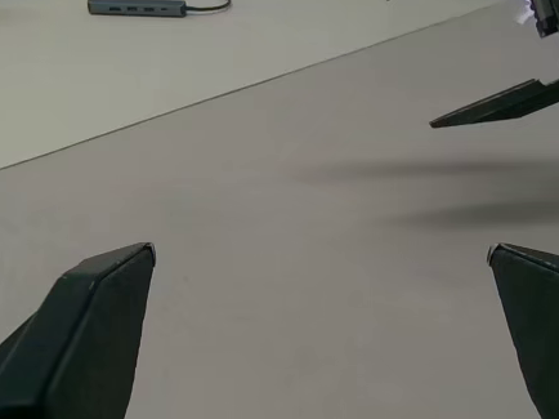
I'd like the distance from the camera to the spot at pixel [300, 87].

around 0.448m

How far does the camera sit from the spot at pixel [536, 402]?

around 0.085m

If I'm looking through this camera, how far away is the spot at pixel [71, 157]?

around 0.337m

What is the distance between the camera and the spot at pixel [254, 197]?

around 0.309m

